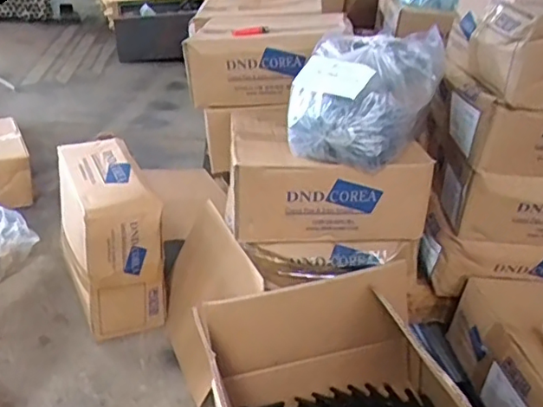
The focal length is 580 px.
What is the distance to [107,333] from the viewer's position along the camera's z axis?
3.613 ft

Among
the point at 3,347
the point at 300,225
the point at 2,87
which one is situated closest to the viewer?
the point at 300,225

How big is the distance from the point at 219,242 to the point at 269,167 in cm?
24.5

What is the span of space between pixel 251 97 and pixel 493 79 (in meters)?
0.465

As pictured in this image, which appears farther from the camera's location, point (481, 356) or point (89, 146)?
point (89, 146)

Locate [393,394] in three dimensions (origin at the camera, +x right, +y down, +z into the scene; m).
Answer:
(0.191, 0.299, 0.911)

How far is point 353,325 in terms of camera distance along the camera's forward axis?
91.2cm

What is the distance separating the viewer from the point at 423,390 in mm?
915

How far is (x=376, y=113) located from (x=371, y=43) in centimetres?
19.2

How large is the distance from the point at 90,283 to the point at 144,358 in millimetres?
177

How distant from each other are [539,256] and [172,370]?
685 mm

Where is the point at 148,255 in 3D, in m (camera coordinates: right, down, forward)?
(-0.227, 0.095, 1.068)

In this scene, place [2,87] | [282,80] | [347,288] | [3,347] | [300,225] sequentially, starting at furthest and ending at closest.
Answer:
[2,87] → [282,80] → [3,347] → [300,225] → [347,288]

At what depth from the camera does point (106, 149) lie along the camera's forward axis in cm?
122.8

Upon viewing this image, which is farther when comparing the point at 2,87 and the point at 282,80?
the point at 2,87

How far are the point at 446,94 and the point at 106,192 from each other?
661mm

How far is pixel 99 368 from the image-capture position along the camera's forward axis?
1.061 m

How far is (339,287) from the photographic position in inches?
34.20

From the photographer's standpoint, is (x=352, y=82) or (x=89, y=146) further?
(x=89, y=146)

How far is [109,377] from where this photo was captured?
1047mm

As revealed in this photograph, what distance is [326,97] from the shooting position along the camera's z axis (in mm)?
923

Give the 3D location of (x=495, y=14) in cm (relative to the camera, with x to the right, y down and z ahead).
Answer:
(39.8, -33.6, 103.5)

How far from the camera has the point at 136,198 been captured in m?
1.027
